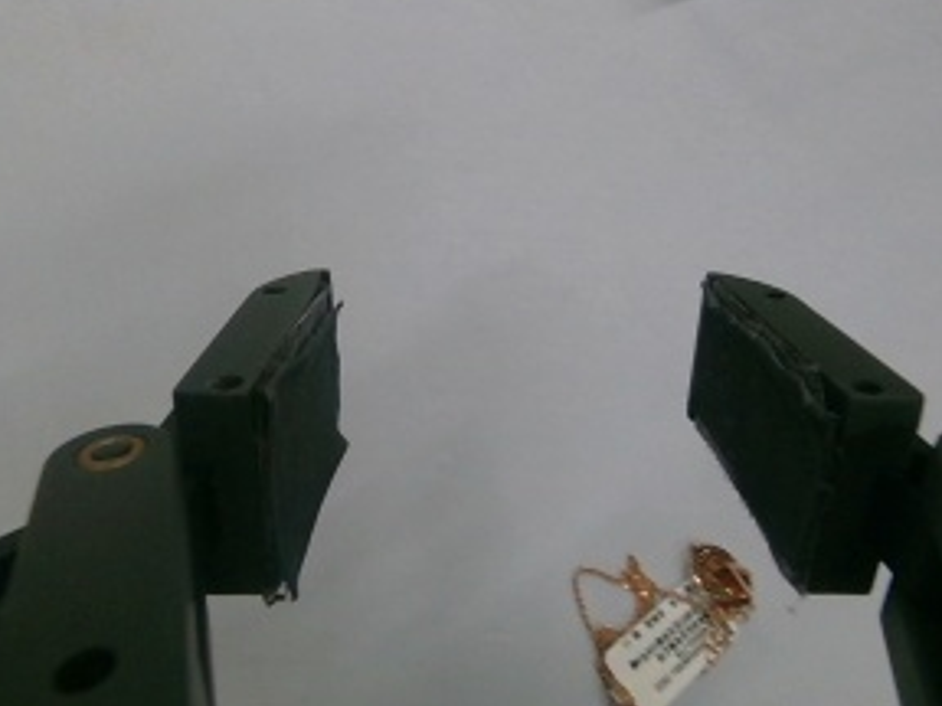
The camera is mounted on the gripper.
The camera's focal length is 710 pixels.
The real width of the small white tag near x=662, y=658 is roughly 1.6 cm.
